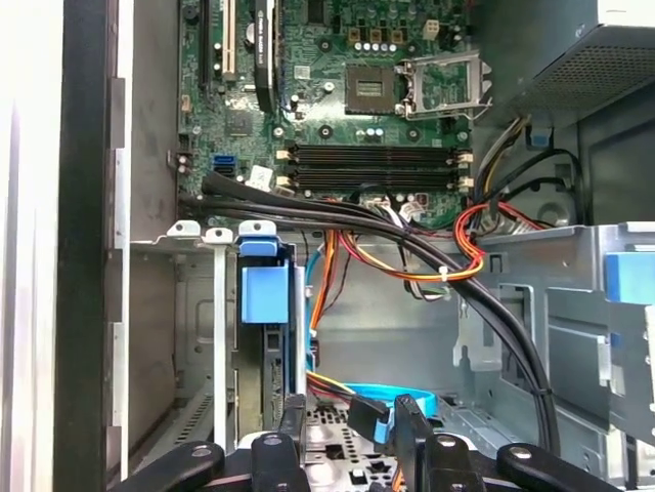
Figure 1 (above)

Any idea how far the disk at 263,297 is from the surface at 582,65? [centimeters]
About 24.3 centimeters, straight-line.
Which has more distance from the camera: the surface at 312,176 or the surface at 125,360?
Probably the surface at 312,176.
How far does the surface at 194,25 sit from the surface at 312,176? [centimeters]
~16.1 centimeters
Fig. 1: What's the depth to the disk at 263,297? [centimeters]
That's 19.0 centimeters.
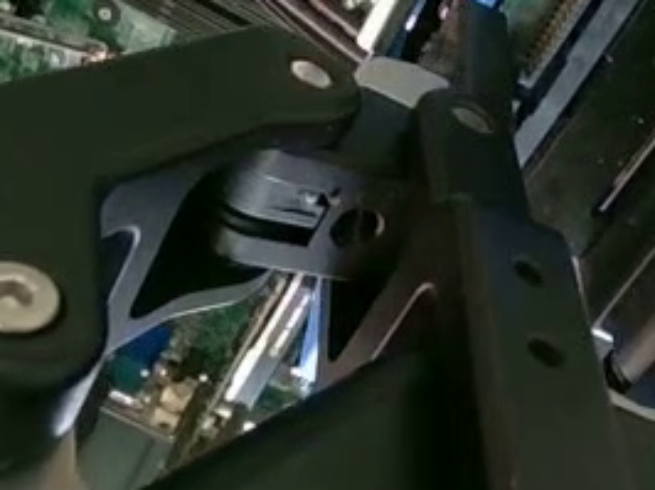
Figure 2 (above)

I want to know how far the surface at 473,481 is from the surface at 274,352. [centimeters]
About 32.2 centimeters apart.
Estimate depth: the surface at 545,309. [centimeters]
The depth is 8.5 centimeters.
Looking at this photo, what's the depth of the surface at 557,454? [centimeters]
Looks like 7.1 centimeters.
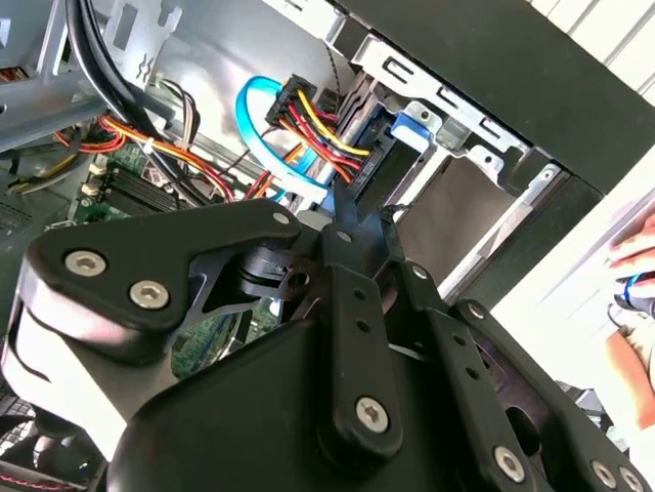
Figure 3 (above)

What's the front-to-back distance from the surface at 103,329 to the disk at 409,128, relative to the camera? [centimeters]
10.6 centimeters.
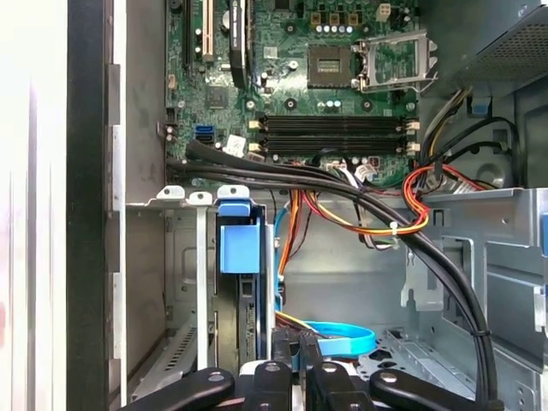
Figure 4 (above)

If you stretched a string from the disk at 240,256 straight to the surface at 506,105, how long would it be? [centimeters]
Close to 33.1 centimeters.
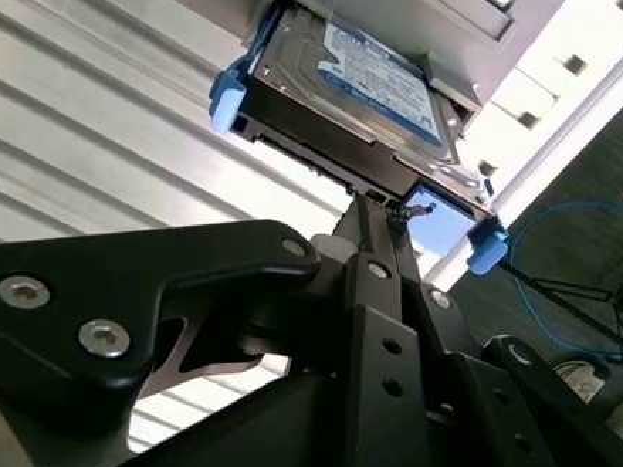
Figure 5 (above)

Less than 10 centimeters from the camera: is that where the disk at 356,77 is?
No.
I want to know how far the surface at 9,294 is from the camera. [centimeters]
Somewhere near 7.3 centimeters.
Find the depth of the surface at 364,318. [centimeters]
Close to 9.5 centimeters.
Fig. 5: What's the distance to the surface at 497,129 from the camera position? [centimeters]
Estimated at 34.9 centimeters.
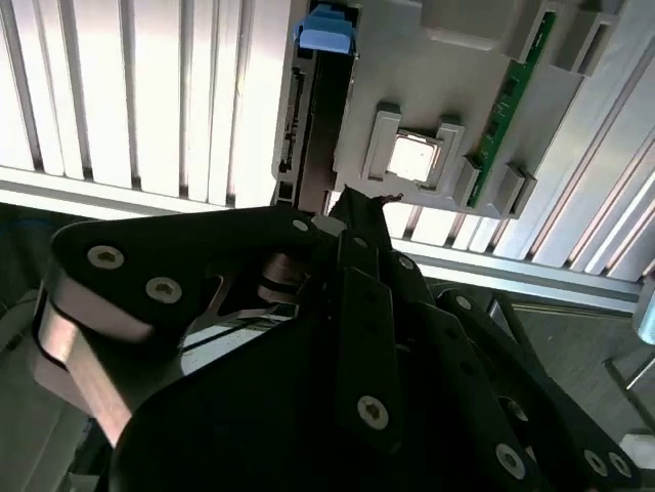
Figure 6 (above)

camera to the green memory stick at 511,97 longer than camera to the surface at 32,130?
No.
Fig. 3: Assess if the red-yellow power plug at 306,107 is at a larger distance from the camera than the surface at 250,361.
Yes.
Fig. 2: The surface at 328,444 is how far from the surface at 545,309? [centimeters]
I'd say 2.3 centimeters.
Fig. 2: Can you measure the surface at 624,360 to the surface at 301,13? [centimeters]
They're about 20.7 centimeters apart.
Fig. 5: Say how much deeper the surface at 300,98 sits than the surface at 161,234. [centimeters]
The surface at 300,98 is farther by 9.2 centimeters.
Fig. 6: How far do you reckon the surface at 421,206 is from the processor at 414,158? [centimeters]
They're about 5.4 centimeters apart.
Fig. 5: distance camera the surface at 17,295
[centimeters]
Estimated at 7.5 centimeters.
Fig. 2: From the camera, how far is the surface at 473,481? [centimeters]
Close to 7.1 centimeters.
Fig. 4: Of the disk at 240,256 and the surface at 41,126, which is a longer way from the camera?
The surface at 41,126 lies farther out.
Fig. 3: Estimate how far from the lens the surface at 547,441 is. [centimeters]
8.7 centimeters from the camera.
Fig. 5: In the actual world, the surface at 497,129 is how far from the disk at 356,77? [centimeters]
Close to 14.5 centimeters.
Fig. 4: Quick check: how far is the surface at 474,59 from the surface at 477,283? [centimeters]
They're about 17.1 centimeters apart.
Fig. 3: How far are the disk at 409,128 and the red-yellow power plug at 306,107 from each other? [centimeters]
approx 4.6 centimeters
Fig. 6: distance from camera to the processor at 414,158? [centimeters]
The depth is 30.6 centimeters.
